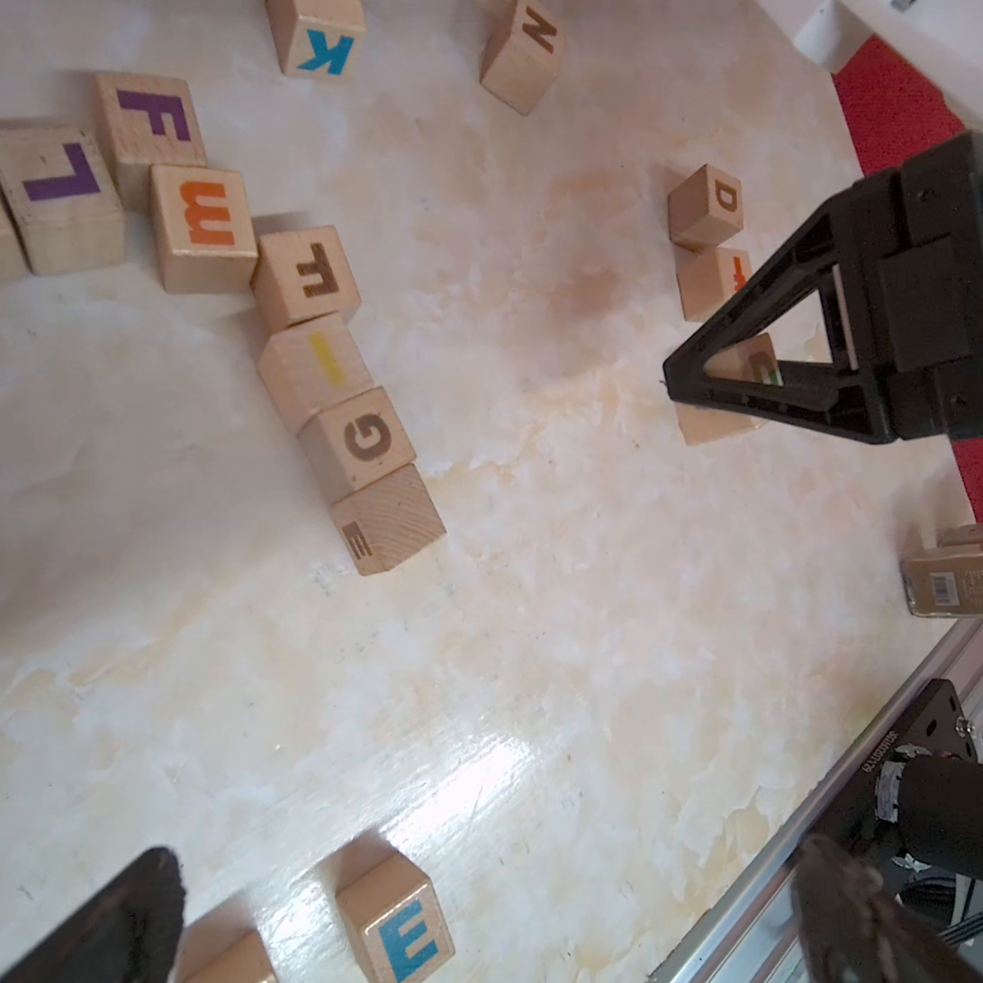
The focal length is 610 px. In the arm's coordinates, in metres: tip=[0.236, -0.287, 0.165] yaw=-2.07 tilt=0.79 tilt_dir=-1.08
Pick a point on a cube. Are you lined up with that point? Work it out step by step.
Cube: pixel (48, 163)
Going straight down, the gripper lands at: (280, 738)
Error right in the image ≈ -0.085 m
Error up in the image ≈ 0.169 m
Image right, in the arm's axes = (cos(yaw), sin(yaw)) = (cos(-2.07), sin(-2.07)) = (-0.479, -0.878)
Image up, in the arm's axes = (-sin(yaw), cos(yaw)) = (0.878, -0.479)
Move = error right · image right + error up · image up = -0.085 · (-0.479, -0.878) + 0.169 · (0.878, -0.479) = (0.189, -0.006) m
Goal = tip + move = (0.236, -0.287) + (0.189, -0.006) = (0.425, -0.293) m
Distance to move = √(0.189² + (-0.006)²) = 0.189 m
Lined up (within 0.02 m)? 0.189 ≥ 0.02, so no
